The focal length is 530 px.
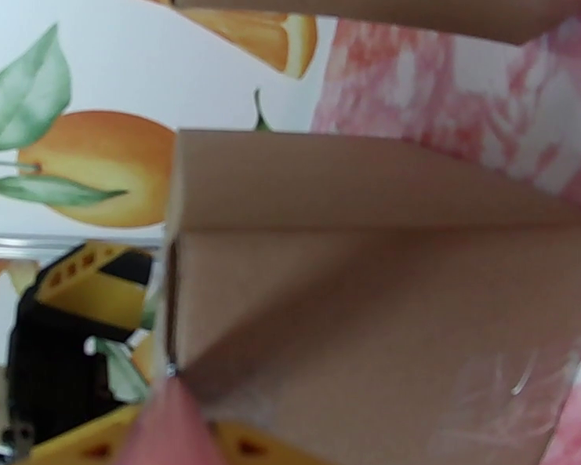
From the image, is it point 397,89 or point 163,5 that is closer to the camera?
point 397,89

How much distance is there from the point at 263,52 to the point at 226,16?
0.066 metres

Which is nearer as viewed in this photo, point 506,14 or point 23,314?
point 506,14

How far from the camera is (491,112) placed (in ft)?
0.859

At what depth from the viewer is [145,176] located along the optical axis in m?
0.744

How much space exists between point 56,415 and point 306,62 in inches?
19.39

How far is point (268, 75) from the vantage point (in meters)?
0.611

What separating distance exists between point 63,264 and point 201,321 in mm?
143

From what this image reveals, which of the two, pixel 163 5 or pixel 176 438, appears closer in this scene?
pixel 176 438

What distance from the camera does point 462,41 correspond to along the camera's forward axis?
28.2 cm

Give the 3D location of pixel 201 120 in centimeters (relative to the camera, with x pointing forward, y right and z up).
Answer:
(66.3, -11.4, 14.6)

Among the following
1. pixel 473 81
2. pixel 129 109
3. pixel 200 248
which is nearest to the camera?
pixel 200 248

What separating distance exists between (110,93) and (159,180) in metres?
0.184

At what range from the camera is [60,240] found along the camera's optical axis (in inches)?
33.51

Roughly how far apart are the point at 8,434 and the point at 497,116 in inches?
11.63

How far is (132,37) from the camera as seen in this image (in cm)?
53.5

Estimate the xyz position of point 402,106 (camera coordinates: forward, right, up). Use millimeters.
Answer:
(375, 86, 91)

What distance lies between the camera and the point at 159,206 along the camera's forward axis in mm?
808

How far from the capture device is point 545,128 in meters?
0.216

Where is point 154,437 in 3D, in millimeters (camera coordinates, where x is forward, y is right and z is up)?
(79, -21, -34)

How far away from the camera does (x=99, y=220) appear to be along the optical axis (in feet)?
2.710

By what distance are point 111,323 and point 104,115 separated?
44.1cm

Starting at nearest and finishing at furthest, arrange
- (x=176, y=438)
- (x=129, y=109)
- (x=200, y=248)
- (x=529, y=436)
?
(x=176, y=438) → (x=200, y=248) → (x=529, y=436) → (x=129, y=109)
